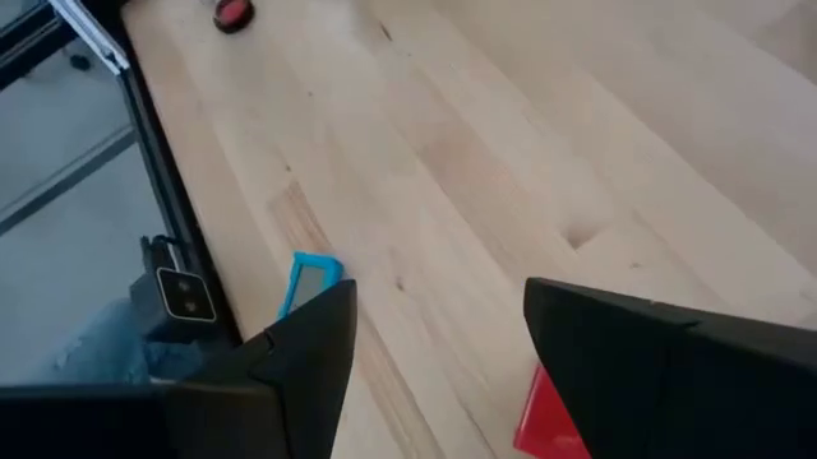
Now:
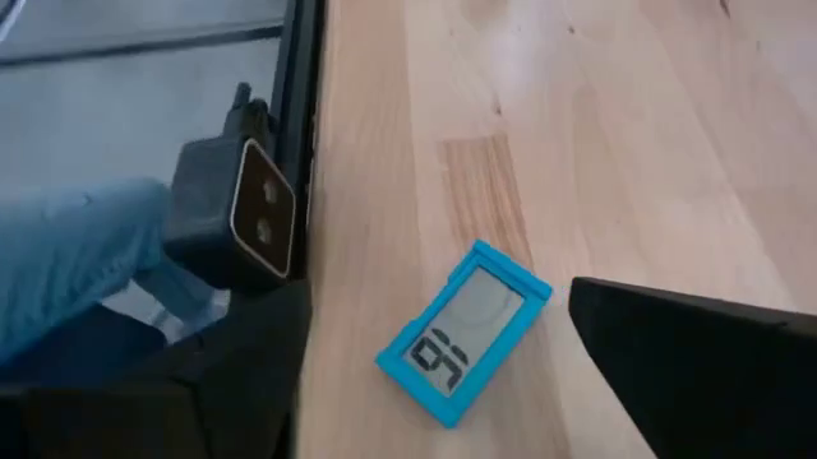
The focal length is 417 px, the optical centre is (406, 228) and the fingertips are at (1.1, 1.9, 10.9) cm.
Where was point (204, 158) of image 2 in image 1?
[141, 290]
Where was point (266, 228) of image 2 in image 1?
[191, 303]
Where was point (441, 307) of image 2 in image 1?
[292, 293]
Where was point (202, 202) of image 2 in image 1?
[151, 310]
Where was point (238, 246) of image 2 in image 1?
[179, 320]
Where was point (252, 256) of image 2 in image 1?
[190, 320]
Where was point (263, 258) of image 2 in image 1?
[197, 317]
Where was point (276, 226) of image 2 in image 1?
[196, 299]
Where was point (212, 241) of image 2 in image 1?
[165, 324]
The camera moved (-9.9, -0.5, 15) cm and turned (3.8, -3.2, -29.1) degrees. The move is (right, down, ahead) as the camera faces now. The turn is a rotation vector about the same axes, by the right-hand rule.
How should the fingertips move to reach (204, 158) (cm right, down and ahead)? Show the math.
Match in image 1: (141, 290)
Lens distortion: small, but there's too little parallax to triangulate reliably
Depth ≈ 14.4 cm
Right of the camera = (x - centre x) · depth / focal length = (204 - 406) · 14.4 / 417 = -7.0 cm
Down from the camera = (y - centre y) · depth / focal length = (158 - 228) · 14.4 / 417 = -2.4 cm
From the fingertips = (right, down, depth) - fingertips = (-7.0, -2.4, 14.4) - (1.1, 1.9, 10.9) = (-8.1, -4.3, 3.5) cm
Between the fingers? no
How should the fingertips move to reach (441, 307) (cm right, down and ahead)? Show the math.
Match in image 1: (292, 293)
Lens distortion: small
Corrected for the turn = (292, 293) rotated by (-3.8, 3.2, 29.1) degrees = (291, 261)
Parallax in x = 291 - 441 = -150 px
Pixels from centre = 291 - 406 = -115 px
Depth = (focal length · move right - pixels from centre · move ahead) / parallax = (417 · (-9.9) - (-115) · 15) / (-150) = (-4128.3 - (-1725)) / (-150) = -2403.3 / (-150) = 16.0 cm
Right of the camera = (x - centre x) · depth / focal length = (441 - 406) · 16.0 / 417 = 1.3 cm
Down from the camera = (y - centre y) · depth / focal length = (307 - 228) · 16.0 / 417 = 3.0 cm
From the fingertips = (right, down, depth) - fingertips = (1.3, 3.0, 16.0) - (1.1, 1.9, 10.9) = (0.2, 1.1, 5.1) cm
Between the fingers? no
